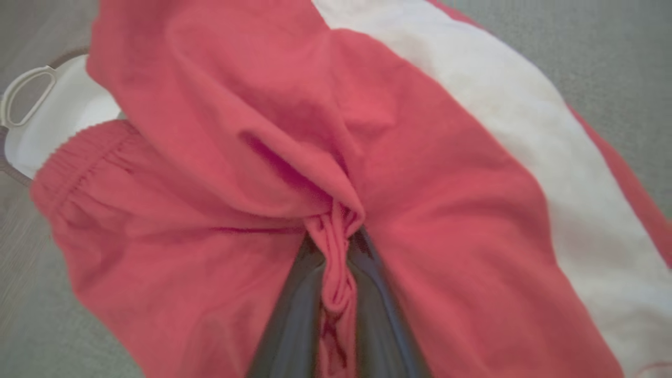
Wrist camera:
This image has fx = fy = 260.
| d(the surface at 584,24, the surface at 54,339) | 291 mm |
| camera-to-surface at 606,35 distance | 129 mm |
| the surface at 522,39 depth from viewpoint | 126 mm |
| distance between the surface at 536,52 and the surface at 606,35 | 50 mm |
